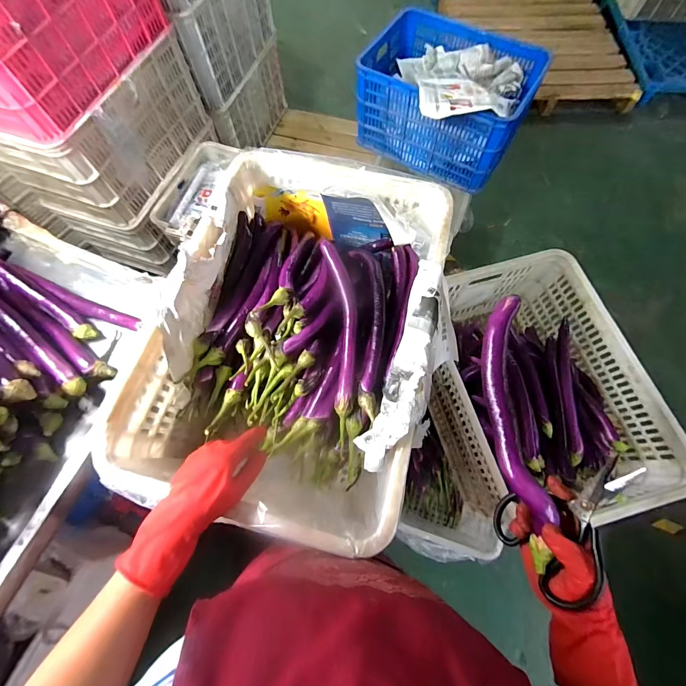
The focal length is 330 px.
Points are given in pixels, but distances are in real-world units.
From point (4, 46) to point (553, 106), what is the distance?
2606mm

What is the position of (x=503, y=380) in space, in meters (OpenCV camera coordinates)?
(0.204, 0.048, 0.424)

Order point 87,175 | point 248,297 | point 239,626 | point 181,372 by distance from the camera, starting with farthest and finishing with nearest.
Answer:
1. point 87,175
2. point 248,297
3. point 181,372
4. point 239,626

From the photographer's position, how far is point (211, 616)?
22.7 centimetres

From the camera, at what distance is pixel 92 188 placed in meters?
1.00

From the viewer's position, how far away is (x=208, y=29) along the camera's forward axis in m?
1.16

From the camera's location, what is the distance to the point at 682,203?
1582 millimetres

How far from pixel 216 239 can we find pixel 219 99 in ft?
3.68

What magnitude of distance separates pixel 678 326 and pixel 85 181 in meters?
2.38

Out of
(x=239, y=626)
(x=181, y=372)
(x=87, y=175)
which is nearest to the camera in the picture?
(x=239, y=626)

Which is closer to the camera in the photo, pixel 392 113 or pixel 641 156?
pixel 392 113

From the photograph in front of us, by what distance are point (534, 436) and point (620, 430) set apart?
0.27 meters

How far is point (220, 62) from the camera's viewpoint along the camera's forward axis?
126.0 cm

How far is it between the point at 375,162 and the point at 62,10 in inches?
41.95

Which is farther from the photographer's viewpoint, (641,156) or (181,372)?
(641,156)

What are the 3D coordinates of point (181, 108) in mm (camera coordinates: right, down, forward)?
(-580, -841, 1193)

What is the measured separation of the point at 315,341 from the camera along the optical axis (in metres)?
0.59

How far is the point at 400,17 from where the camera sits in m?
1.31

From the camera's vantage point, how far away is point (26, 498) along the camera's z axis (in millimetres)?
521

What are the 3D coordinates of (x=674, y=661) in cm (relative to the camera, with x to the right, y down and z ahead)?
(106.1, 102.0, 106.4)

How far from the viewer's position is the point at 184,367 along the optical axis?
1.845 ft

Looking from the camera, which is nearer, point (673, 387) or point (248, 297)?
point (248, 297)

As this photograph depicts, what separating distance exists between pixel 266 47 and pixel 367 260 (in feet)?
4.95
